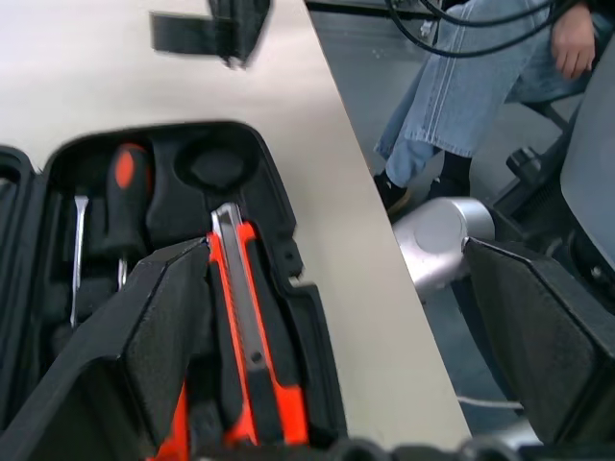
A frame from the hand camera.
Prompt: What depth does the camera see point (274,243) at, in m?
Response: 0.211 m

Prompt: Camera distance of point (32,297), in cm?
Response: 18.7 cm

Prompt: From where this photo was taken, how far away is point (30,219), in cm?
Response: 21.0 cm

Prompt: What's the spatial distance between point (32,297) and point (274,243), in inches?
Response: 4.9 in

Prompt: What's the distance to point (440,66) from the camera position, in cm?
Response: 86.2 cm

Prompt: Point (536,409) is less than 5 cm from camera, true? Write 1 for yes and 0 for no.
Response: 0

